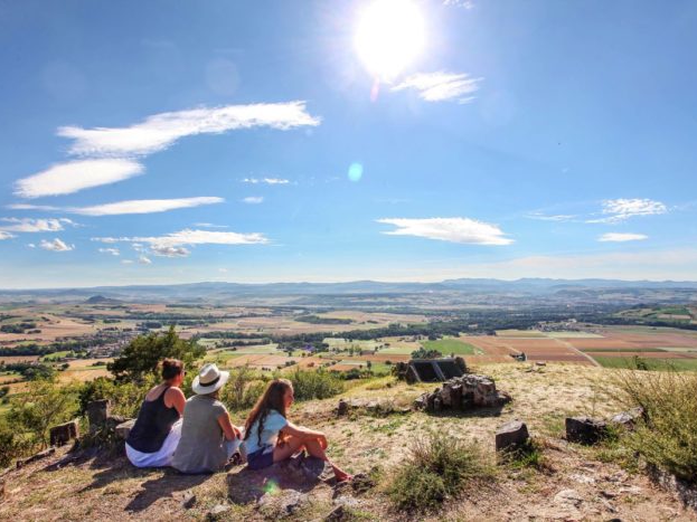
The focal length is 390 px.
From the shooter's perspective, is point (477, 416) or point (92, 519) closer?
point (92, 519)

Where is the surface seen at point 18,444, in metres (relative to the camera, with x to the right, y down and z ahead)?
(-11.29, 6.32, 12.96)

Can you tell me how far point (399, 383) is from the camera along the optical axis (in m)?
18.3

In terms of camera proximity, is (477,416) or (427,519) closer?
(427,519)

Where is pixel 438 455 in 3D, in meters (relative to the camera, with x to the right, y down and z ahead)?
(1.32, 2.92, 5.91)

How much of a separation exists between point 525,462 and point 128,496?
622cm

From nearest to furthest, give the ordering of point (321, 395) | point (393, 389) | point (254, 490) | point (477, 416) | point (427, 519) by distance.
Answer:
point (427, 519), point (254, 490), point (477, 416), point (393, 389), point (321, 395)

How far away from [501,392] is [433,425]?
3250 millimetres

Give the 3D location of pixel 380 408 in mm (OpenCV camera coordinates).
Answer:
(932, 4374, 11590)

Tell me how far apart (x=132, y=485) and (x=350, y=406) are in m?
6.74

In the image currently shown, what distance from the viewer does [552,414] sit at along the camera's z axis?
389 inches

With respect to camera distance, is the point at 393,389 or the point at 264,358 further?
the point at 264,358

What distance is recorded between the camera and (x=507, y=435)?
22.1 ft

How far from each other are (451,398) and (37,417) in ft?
52.4

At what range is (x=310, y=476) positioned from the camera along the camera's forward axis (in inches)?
243

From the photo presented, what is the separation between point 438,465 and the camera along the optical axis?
5871 mm

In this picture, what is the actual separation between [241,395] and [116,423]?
42.8 feet

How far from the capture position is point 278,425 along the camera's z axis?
6.42 meters

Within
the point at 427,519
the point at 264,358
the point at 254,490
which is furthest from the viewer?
the point at 264,358

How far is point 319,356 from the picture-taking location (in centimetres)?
7887

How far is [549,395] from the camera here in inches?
471

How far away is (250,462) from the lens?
6.49m

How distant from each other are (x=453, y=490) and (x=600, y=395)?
28.3ft
